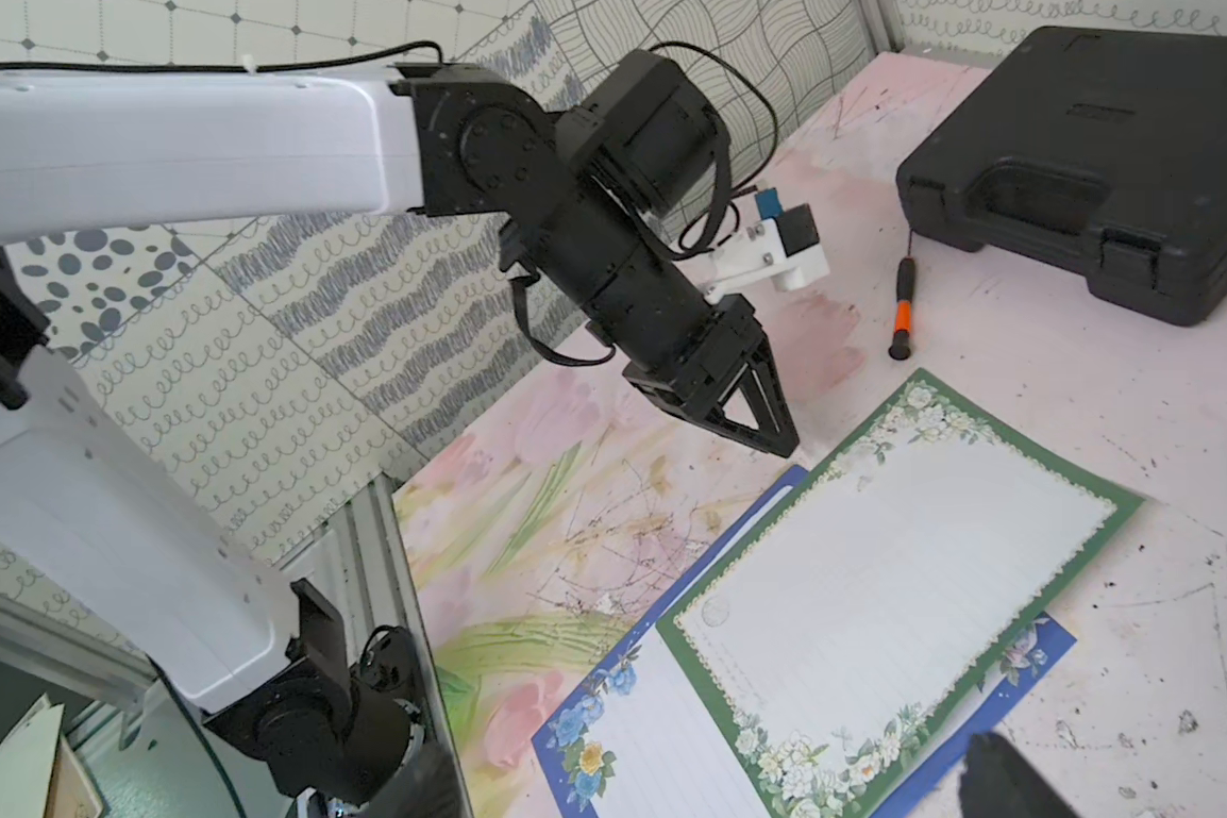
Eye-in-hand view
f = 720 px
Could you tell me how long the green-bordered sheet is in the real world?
25 cm.
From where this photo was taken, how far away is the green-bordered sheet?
42 cm.
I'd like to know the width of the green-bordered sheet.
16 cm.
